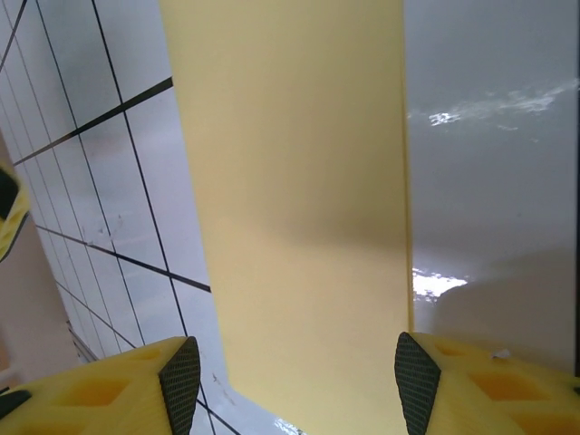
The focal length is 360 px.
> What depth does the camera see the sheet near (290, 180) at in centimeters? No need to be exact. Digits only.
12
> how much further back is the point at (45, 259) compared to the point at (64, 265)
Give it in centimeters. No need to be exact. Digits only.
12
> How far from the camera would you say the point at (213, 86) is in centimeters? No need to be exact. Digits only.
13
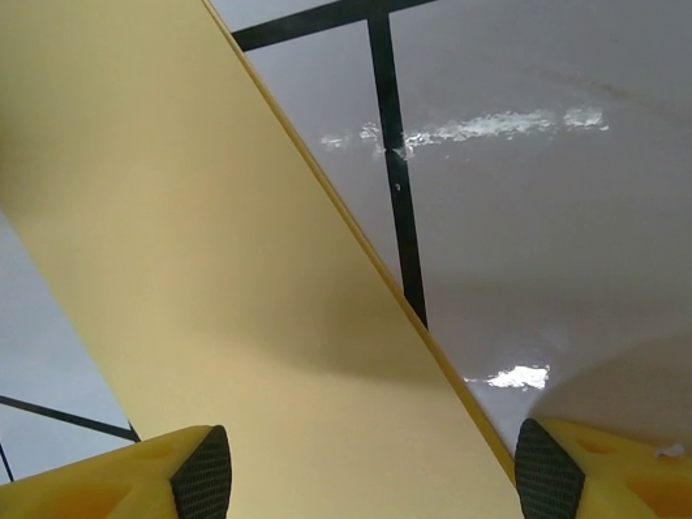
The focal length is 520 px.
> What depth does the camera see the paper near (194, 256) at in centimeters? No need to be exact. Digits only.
12
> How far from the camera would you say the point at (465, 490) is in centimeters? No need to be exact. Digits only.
10
